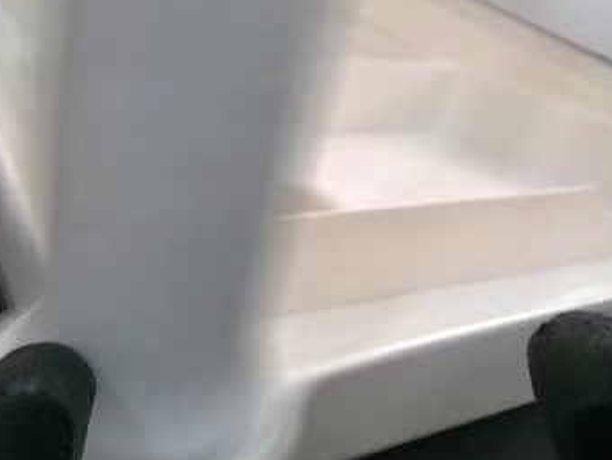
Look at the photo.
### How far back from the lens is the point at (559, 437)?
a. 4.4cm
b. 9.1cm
b

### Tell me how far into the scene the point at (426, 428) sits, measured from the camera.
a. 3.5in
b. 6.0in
b

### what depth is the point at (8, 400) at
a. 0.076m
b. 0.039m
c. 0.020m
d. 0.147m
a

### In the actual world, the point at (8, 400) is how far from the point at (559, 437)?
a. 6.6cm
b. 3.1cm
a

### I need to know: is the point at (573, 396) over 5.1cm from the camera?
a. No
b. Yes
b

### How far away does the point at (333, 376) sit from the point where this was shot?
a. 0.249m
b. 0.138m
b

